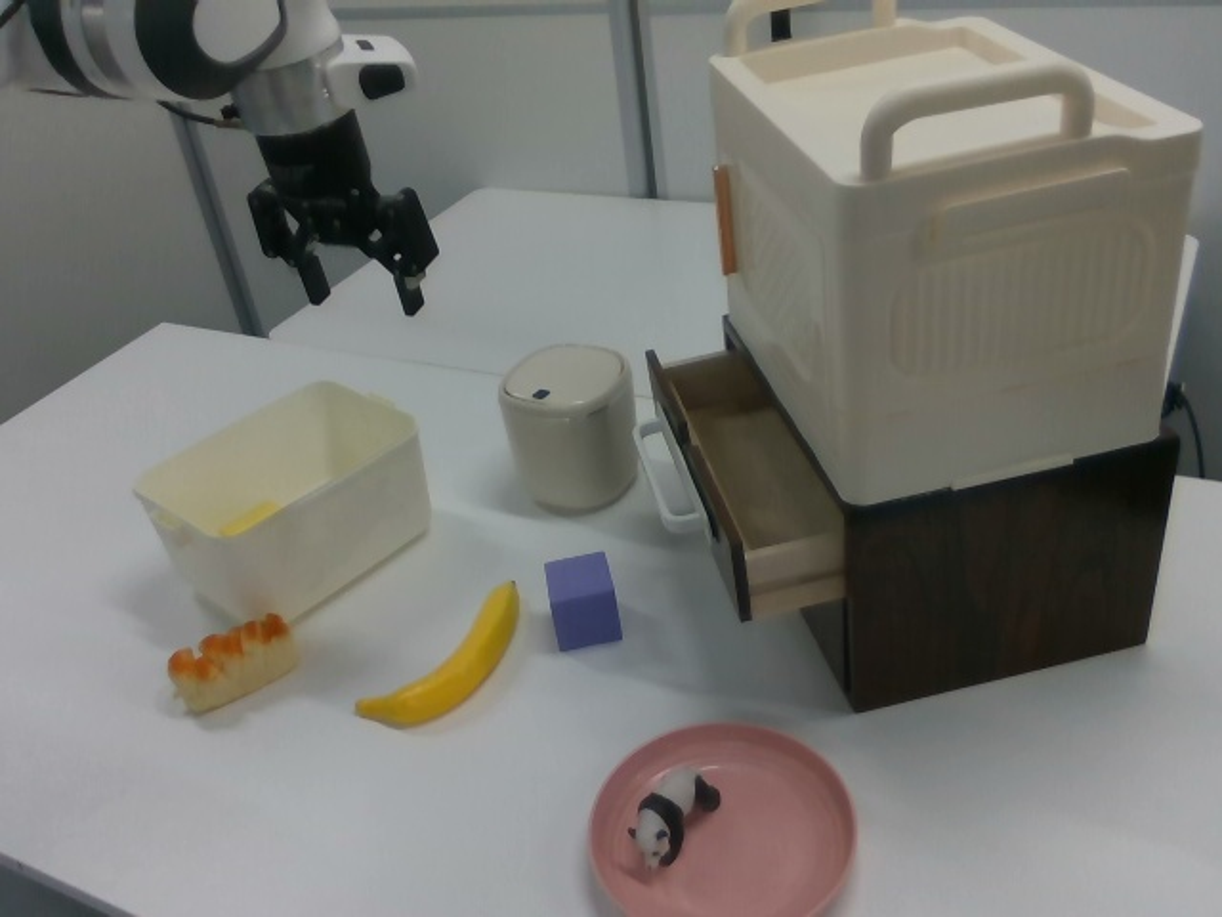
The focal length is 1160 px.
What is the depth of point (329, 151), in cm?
84.0
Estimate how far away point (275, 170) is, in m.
0.85
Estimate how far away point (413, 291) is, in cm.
92.2
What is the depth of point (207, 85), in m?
0.72
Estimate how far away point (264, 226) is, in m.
0.93
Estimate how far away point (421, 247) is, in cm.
90.6
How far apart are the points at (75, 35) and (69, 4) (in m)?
0.02
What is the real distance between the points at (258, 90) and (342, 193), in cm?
10.1
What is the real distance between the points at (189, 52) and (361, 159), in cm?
18.4
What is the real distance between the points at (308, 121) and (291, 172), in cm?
4.7
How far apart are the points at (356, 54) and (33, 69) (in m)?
0.21
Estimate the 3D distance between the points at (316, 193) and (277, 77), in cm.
9.2
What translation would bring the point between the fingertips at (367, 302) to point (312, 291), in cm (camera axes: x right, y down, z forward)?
-4.6, -1.0, 0.0
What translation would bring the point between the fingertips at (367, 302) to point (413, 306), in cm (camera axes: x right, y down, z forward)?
4.3, 0.7, -2.7
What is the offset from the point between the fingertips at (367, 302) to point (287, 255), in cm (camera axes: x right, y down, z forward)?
-6.3, -3.7, -1.3
